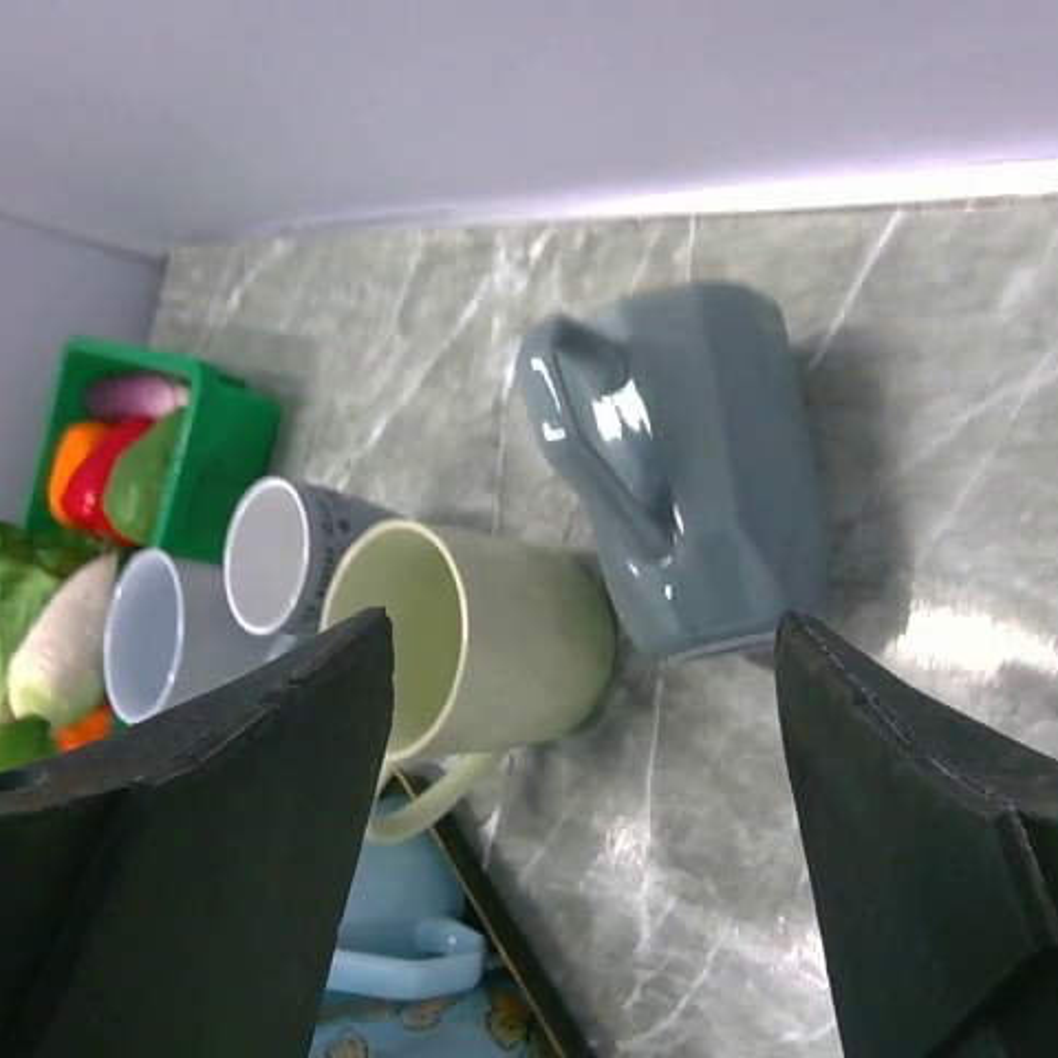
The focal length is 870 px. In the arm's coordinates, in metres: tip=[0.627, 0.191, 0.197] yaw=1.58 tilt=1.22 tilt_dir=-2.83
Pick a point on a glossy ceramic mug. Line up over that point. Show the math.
Glossy ceramic mug: at (292, 530)
Spot straight below the gripper: (936, 678)
Error right in the image ≈ -0.258 m
Error up in the image ≈ 0.072 m
Image right, in the arm's axes = (cos(yaw), sin(yaw)) = (cos(1.58), sin(1.58)) = (-0.009, 1.000)
Image up, in the arm's axes = (-sin(yaw), cos(yaw)) = (-1.000, -0.009)
Move = error right × image right + error up × image up = -0.258 × (-0.009, 1.000) + 0.072 × (-1.000, -0.009) = (-0.070, -0.259) m
New position = tip + move = (0.627, 0.191) + (-0.070, -0.259) = (0.557, -0.068) m
Length of the move = √((-0.070)² + (-0.259)²) = 0.268 m
Already lined up (within 0.02 m)? 0.268 ≥ 0.02, so no
